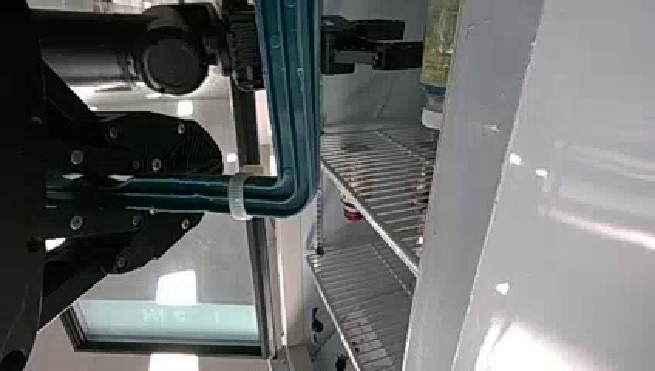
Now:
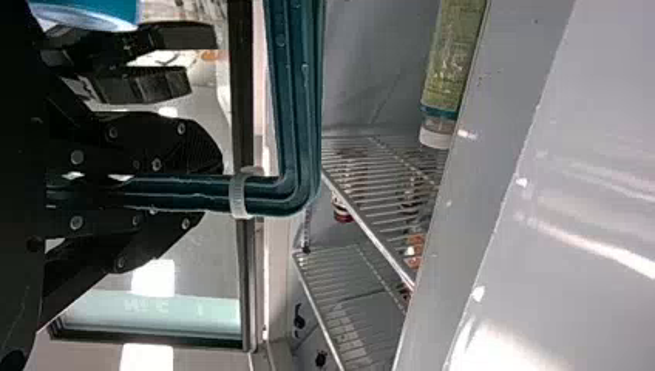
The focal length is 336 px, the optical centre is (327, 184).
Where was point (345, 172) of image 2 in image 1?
[351, 166]
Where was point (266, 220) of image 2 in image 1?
[276, 223]
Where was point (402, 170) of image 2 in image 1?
[411, 161]
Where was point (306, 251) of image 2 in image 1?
[320, 252]
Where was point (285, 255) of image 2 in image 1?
[298, 258]
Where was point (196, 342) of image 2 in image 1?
[215, 350]
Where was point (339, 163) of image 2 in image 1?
[344, 157]
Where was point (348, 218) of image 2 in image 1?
[358, 215]
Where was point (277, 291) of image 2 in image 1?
[293, 295]
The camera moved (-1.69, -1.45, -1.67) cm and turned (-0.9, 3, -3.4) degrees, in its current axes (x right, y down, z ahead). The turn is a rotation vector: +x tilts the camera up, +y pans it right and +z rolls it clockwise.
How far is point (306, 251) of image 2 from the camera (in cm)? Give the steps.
In image 1: (320, 252)
Lens distortion: small
Without the rotation = (320, 252) rotated by (0.9, -3, 3.4) degrees = (299, 246)
Parallax in x = 299 − 306 = -7 px, too small to triangulate
Estimated depth ≈ 74.5 cm
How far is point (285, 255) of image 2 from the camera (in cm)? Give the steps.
In image 1: (298, 258)
Lens distortion: small
Without the rotation = (298, 258) rotated by (0.9, -3, 3.4) degrees = (276, 251)
Parallax in x = 276 − 285 = -9 px, too small to triangulate
Estimated depth ≈ 74.5 cm
